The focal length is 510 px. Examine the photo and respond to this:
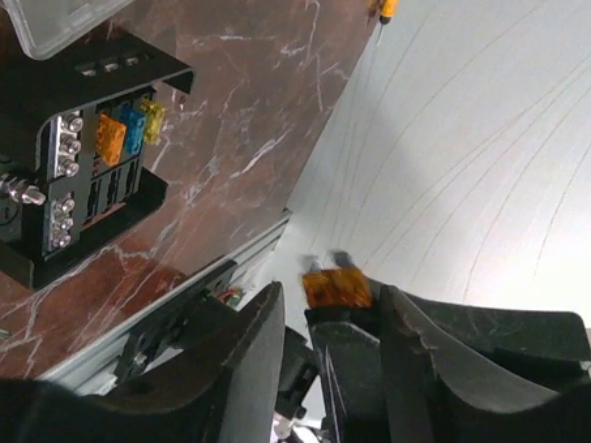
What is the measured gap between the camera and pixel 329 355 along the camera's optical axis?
0.154 metres

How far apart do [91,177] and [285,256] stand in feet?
1.946

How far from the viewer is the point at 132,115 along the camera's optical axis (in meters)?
0.213

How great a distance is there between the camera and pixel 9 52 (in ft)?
0.594

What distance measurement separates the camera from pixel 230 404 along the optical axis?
0.265ft

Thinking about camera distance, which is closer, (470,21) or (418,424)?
(418,424)

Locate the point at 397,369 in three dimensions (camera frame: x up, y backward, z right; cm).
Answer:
(-3.2, -11.0, 2.2)

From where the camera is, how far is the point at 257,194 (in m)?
0.567

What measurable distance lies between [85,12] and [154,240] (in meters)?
0.229

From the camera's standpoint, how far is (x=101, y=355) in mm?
410

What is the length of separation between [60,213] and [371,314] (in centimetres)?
13.9

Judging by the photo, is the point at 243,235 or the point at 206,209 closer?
the point at 206,209

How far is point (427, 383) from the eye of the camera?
77 mm

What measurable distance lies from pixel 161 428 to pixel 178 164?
0.310 meters

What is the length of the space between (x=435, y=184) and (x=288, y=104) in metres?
0.310

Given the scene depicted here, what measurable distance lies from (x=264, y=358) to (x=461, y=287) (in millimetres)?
676

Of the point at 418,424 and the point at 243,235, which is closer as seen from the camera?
the point at 418,424

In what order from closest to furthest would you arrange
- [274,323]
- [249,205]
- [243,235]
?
[274,323], [249,205], [243,235]

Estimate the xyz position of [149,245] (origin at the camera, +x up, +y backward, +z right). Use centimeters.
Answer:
(-1.8, -37.8, -10.5)

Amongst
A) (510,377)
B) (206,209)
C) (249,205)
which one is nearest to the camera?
(510,377)

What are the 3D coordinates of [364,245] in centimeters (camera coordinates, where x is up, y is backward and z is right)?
(-3.7, -76.9, 10.5)

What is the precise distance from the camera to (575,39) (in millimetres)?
629

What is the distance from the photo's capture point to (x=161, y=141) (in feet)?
1.017
